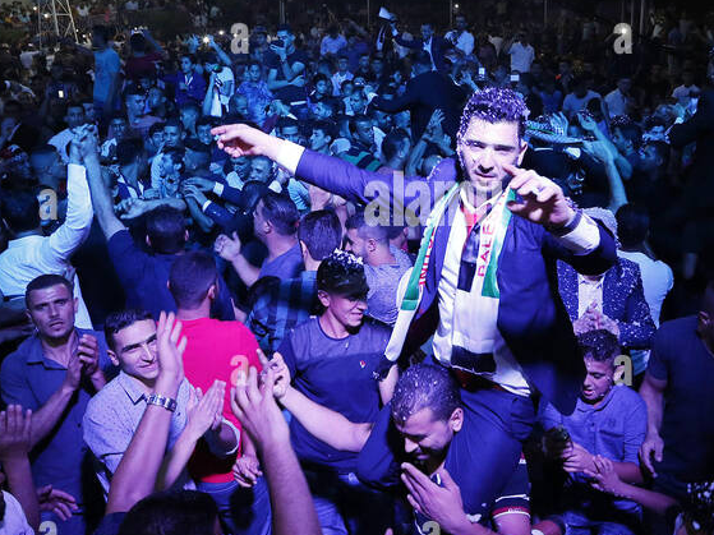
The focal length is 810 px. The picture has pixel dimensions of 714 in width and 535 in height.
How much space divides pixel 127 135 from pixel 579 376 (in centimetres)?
568

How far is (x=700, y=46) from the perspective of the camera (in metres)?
16.2

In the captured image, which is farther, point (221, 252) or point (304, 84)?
point (304, 84)

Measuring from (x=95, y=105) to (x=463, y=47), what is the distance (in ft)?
27.2

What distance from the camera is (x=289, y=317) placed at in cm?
446

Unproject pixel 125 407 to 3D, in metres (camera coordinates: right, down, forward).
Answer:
(-0.92, 0.57, 3.36)

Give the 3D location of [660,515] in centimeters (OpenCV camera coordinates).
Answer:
(131, 107, 337)

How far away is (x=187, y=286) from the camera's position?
11.2 feet

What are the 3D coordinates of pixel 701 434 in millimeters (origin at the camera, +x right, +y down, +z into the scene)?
(1471, 714, 3323)

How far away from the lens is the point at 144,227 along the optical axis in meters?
4.95

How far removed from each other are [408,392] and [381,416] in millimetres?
821

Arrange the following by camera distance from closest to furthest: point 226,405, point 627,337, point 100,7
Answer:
point 226,405 → point 627,337 → point 100,7

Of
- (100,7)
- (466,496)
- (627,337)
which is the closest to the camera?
(466,496)

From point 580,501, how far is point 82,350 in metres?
2.31

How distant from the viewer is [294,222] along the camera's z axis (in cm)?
462

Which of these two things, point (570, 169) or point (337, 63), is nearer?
point (570, 169)

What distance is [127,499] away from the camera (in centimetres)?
258

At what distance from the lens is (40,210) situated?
4.63 metres

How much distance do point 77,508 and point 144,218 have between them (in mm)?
1807

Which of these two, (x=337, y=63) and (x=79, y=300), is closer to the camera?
(x=79, y=300)

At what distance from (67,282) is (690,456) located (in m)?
2.88

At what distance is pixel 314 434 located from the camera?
3.13m

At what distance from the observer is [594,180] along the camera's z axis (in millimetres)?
6523
